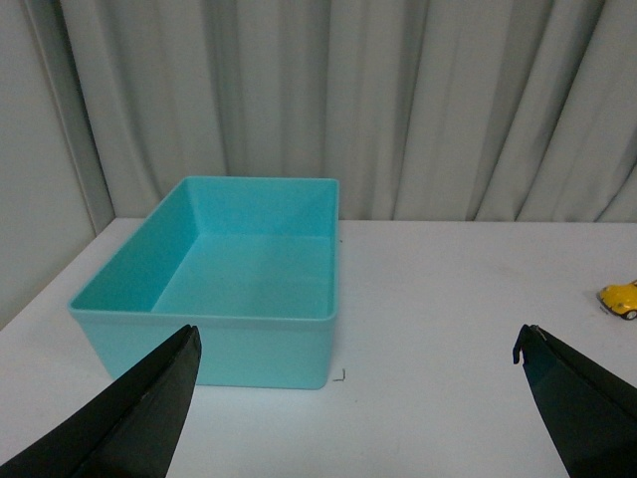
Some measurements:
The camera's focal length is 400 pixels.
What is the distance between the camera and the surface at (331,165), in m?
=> It's 0.63 m away.
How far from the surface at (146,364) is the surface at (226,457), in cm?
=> That's roughly 30 cm.
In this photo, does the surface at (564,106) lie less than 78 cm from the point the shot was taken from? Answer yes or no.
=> Yes
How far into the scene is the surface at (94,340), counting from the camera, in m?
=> 0.37 m.
